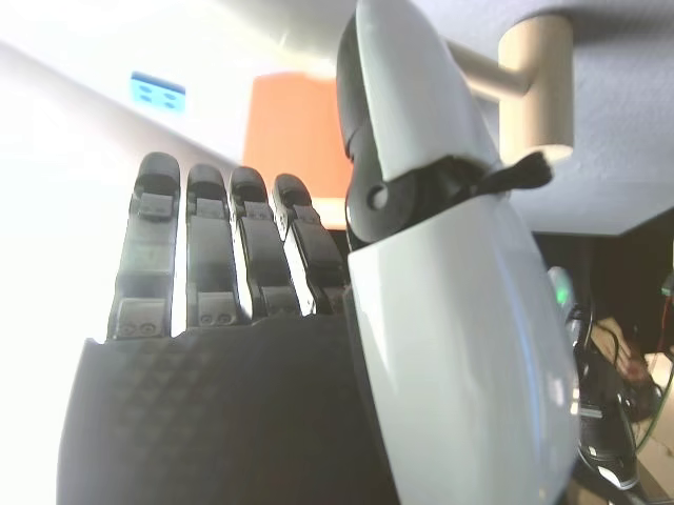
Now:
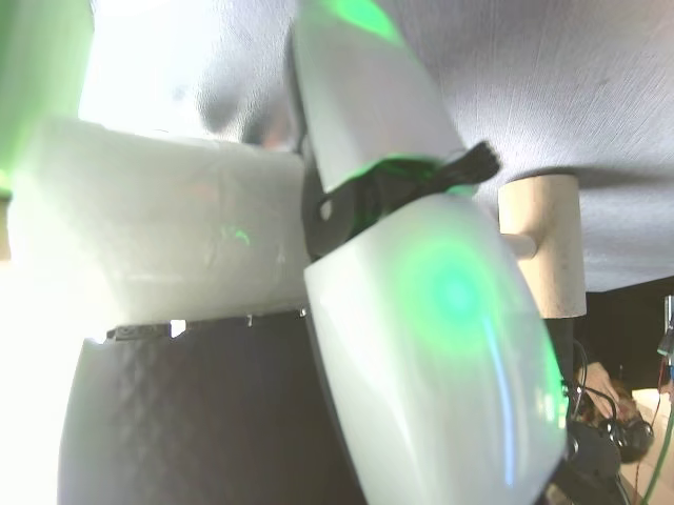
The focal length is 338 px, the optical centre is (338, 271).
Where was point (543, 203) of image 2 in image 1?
[538, 39]
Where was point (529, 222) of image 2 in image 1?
[525, 59]
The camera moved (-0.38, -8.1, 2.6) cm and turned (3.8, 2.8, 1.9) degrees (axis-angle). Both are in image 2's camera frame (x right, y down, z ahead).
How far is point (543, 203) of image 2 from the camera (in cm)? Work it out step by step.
In image 1: (538, 39)
Lens distortion: too large to triangulate
Depth ≈ 15.2 cm
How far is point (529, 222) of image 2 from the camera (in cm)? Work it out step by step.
In image 1: (525, 59)
Lens distortion: too large to triangulate
Depth ≈ 15.5 cm
